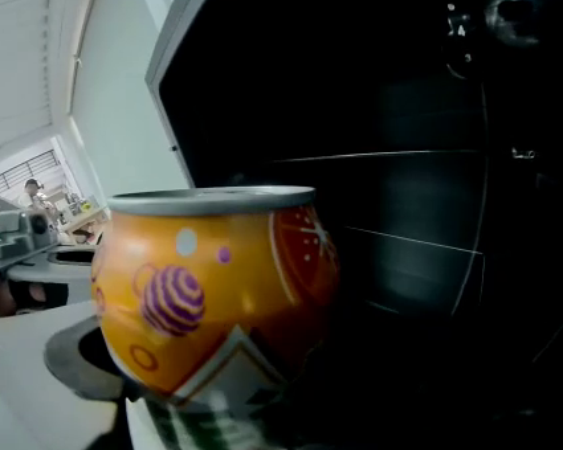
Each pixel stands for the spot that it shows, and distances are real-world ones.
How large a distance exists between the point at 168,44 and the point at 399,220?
46.1cm

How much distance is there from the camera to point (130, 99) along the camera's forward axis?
0.913 metres

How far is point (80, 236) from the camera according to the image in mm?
2036

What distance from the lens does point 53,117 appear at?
181.2 cm

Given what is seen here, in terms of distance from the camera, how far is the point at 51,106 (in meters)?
1.541

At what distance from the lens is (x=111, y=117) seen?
114.4cm

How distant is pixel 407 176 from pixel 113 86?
181.9cm

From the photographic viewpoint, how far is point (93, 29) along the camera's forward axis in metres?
0.676

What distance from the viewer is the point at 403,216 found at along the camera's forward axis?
0.387 m

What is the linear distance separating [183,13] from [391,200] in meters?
0.427

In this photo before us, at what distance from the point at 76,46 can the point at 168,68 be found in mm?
2576

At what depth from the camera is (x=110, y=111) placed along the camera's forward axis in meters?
1.114

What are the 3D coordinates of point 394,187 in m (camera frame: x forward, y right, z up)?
(0.374, 0.218, 0.066)

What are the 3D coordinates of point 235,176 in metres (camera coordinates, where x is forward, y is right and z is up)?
(0.288, -0.068, 0.073)

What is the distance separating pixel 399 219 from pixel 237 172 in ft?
1.071

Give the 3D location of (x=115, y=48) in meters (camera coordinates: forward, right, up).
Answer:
(0.697, -1.012, 1.152)

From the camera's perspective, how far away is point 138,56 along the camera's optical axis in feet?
2.209
